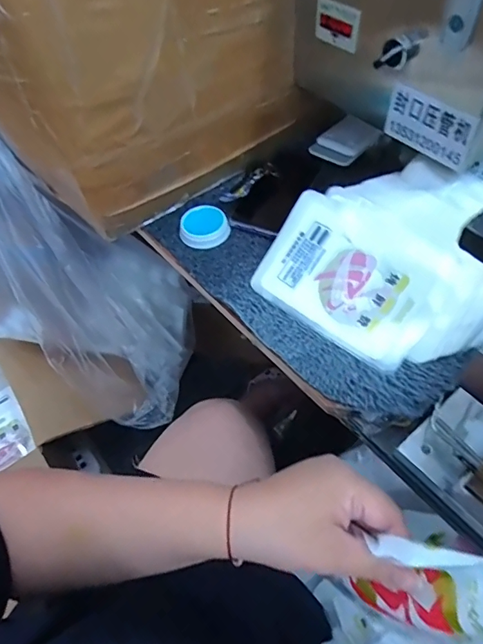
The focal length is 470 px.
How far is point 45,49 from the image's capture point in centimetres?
43.4

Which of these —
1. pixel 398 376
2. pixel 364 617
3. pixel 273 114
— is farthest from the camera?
pixel 273 114

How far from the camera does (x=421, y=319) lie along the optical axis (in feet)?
1.55

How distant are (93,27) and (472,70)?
1.149 ft

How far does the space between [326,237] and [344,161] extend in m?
0.18

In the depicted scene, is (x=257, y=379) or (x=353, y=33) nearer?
(x=353, y=33)

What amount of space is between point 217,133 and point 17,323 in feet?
1.68

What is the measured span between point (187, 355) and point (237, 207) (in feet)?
1.27

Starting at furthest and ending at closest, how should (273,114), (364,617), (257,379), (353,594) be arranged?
(257,379)
(273,114)
(364,617)
(353,594)

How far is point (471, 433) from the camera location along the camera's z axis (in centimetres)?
41.6

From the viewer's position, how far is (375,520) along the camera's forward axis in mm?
318

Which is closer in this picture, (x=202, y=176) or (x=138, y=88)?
(x=138, y=88)

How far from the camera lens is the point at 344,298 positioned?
1.641ft

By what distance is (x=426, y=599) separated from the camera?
0.988ft

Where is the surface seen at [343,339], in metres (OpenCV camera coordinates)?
(0.108, 0.018, 0.492)

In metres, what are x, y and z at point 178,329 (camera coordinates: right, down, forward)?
(-0.122, 0.014, 0.893)

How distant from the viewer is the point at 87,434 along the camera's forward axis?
79.4 centimetres

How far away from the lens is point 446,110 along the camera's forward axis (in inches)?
17.87

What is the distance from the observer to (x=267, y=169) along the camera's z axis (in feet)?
2.00

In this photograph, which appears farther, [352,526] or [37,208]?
[37,208]

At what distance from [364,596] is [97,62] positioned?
51.6cm

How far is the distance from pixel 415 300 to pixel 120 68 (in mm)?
379

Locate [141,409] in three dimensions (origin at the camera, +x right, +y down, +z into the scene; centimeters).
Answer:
(-17.6, 15.4, 81.7)
